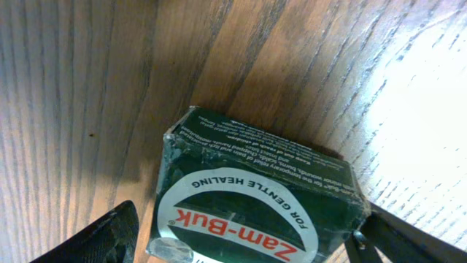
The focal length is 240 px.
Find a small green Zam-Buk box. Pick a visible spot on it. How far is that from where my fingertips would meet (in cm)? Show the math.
Where the fingertips would meet: at (230, 217), depth: about 9.5 cm
Small green Zam-Buk box: at (261, 201), depth: about 7.5 cm
Forward = object depth - fingertip depth = 7.5 - 9.5 = -2.0 cm
Right of the fingertips: about 1.0 cm
Down from the fingertips: about -1.2 cm
Distance = sqrt(forward^2 + right^2 + down^2) = sqrt((-2.0)^2 + 1.0^2 + (-1.2)^2) = 2.5 cm
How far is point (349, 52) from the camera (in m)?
0.07
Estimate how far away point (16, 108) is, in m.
0.11
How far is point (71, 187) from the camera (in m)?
0.13
